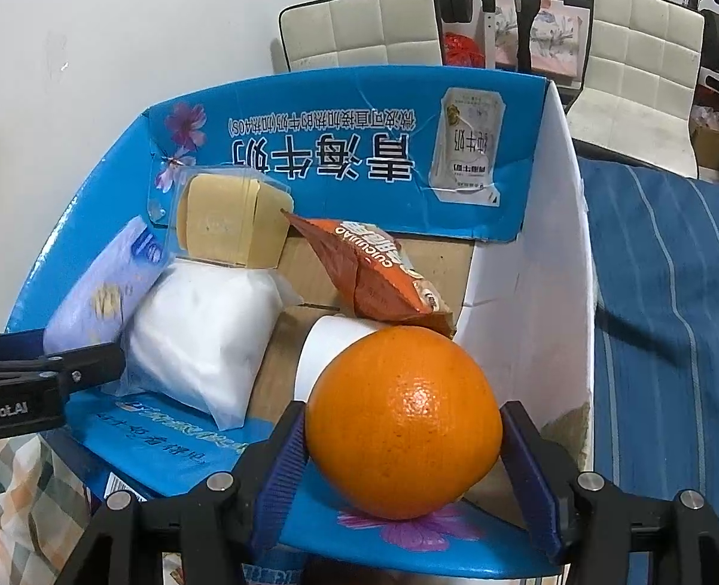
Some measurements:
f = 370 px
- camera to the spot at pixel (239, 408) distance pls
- 18.6 cm
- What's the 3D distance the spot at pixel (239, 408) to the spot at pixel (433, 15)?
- 81.5 cm
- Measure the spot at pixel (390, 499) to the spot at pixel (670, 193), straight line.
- 33.2 cm
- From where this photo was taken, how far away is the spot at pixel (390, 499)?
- 9.0 cm
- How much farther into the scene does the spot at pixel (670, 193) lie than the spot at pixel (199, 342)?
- 4.2 cm
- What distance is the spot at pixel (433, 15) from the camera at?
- 61.3 cm
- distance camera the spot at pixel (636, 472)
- 15.0 cm
